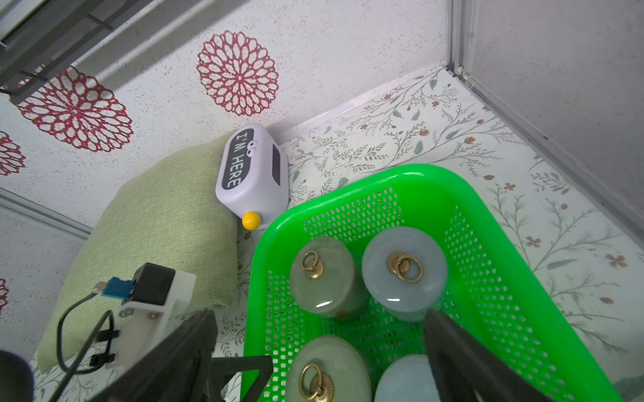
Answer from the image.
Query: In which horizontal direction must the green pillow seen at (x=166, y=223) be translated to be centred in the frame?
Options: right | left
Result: right
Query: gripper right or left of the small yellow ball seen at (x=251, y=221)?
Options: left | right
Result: right
